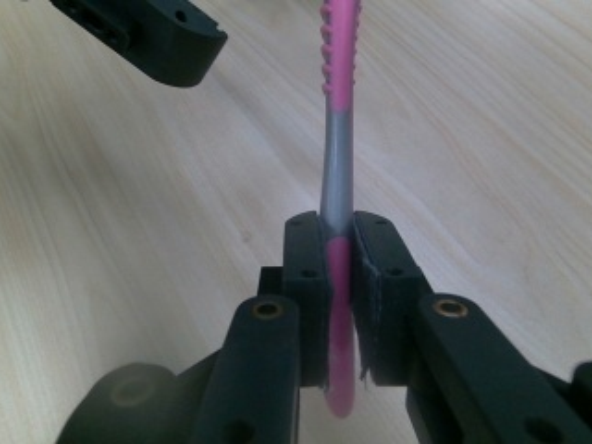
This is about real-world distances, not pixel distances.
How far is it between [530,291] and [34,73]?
0.330 metres

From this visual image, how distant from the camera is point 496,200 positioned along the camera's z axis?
0.194 m

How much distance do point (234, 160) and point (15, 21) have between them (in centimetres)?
22.7

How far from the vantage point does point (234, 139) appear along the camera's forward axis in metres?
0.231

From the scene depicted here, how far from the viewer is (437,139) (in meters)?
0.212

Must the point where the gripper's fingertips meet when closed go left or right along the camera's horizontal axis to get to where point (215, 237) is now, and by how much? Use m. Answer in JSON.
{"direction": "left", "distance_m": 0.052}

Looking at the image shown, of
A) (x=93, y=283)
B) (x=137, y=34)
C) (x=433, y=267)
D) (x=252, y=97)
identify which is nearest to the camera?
(x=137, y=34)

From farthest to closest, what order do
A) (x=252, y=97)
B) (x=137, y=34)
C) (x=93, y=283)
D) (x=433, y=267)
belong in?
1. (x=252, y=97)
2. (x=93, y=283)
3. (x=433, y=267)
4. (x=137, y=34)

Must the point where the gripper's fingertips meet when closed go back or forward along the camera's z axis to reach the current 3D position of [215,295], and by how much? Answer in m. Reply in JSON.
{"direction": "forward", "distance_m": 0.084}

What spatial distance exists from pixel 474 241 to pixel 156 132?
18.7 cm

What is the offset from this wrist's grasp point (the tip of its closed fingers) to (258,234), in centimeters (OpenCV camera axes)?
(-2.9, 0.0, 9.3)

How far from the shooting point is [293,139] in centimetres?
22.5

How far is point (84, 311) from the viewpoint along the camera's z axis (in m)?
0.202

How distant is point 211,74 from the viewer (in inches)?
9.98

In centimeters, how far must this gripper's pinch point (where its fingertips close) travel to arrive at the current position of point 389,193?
10.1

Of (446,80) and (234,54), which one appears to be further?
(234,54)

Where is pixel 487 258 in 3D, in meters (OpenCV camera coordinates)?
(0.088, 0.017, 0.184)

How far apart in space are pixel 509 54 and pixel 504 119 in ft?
0.150

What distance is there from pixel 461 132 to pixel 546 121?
4.4 centimetres

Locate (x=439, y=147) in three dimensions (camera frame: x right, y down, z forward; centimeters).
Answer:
(7.6, -3.9, 21.1)

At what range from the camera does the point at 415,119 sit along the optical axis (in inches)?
8.62

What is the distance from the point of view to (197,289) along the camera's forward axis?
198 millimetres

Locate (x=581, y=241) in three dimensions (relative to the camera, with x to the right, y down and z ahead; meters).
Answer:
(0.131, 0.009, 0.181)

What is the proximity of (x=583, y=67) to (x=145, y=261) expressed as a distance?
0.258 metres

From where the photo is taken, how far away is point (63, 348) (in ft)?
0.642
